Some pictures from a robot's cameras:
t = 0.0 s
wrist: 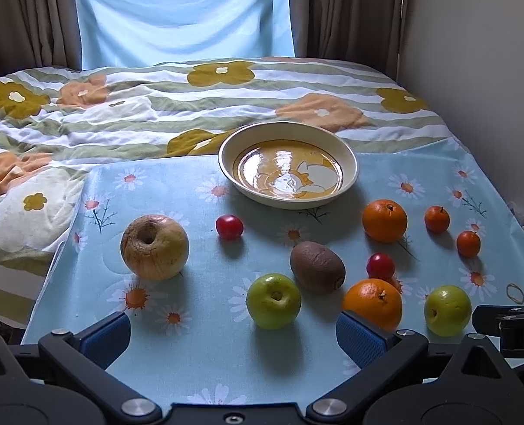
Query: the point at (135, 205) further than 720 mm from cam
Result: no
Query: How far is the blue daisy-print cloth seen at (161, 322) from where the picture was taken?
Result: approx. 302 mm
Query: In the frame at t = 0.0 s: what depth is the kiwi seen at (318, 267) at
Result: approx. 318 mm
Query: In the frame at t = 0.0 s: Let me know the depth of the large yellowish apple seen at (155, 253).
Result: approx. 299 mm
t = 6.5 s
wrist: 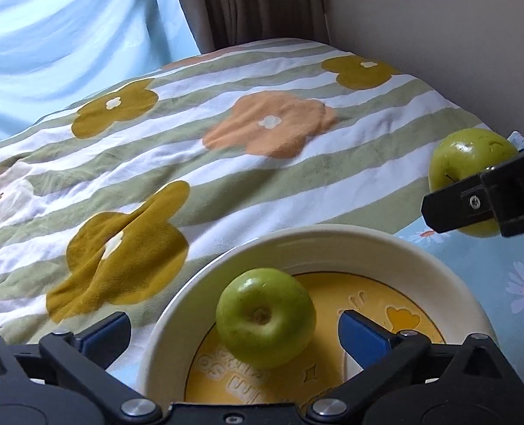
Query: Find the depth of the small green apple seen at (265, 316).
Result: approx. 143 mm
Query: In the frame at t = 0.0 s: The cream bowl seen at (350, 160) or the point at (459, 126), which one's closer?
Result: the cream bowl seen at (350, 160)
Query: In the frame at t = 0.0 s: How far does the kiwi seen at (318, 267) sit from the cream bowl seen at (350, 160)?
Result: approx. 208 mm
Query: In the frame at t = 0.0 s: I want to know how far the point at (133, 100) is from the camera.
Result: approx. 1033 mm
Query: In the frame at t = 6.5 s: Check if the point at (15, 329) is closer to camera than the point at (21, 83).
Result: yes
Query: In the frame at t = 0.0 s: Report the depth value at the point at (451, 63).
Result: approx. 1043 mm
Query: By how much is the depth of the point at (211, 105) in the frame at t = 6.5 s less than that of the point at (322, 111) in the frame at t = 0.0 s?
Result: 229 mm
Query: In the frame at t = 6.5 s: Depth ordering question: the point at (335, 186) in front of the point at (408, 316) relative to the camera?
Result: no
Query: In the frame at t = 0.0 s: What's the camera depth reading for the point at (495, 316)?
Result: approx. 152 mm
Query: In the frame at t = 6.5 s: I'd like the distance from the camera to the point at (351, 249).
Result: approx. 199 mm
